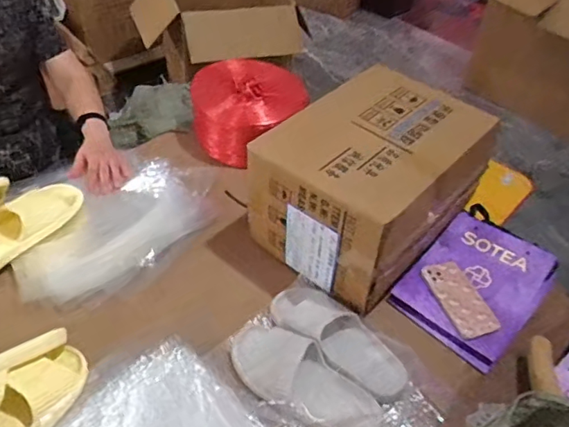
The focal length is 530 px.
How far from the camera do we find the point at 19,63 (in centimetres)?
119.3

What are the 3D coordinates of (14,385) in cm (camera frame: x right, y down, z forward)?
(-36.2, 23.1, 73.0)

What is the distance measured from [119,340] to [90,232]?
198 mm

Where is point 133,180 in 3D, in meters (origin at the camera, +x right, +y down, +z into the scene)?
(-0.301, -0.066, 1.077)

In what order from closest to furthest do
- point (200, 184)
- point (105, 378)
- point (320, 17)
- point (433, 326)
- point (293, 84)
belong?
point (105, 378) → point (433, 326) → point (200, 184) → point (293, 84) → point (320, 17)

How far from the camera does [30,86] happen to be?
122.0 cm

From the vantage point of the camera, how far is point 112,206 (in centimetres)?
100.9

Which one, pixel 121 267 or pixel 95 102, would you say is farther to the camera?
pixel 95 102

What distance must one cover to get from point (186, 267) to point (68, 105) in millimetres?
547

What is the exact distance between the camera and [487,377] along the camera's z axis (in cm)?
83.8

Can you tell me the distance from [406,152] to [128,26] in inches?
62.33

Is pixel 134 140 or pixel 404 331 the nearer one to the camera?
pixel 404 331

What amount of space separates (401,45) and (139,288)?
2.24 metres

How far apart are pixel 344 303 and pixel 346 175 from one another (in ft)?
0.76

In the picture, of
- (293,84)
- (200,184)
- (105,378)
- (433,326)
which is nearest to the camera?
(105,378)

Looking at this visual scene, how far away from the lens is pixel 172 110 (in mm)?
1499

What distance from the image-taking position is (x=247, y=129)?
1138mm

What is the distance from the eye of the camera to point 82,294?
2.956 feet

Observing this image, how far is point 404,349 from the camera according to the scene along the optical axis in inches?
32.64

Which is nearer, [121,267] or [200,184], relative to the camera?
[121,267]

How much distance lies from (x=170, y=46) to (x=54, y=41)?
0.82 meters

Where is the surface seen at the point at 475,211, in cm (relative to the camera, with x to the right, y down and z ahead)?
(38.8, -0.4, 106.5)

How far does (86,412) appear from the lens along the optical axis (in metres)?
0.76
